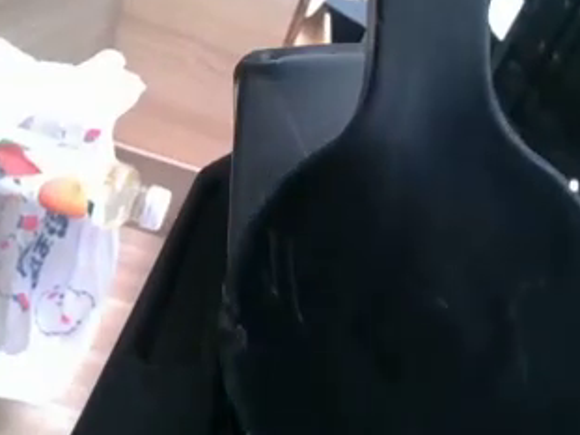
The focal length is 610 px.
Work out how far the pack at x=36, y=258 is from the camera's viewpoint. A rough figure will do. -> roughly 63 cm
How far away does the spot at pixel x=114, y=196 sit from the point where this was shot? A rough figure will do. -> roughly 53 cm
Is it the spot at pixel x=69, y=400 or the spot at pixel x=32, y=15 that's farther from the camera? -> the spot at pixel x=69, y=400
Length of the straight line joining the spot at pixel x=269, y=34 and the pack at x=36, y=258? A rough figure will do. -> roughly 46 cm
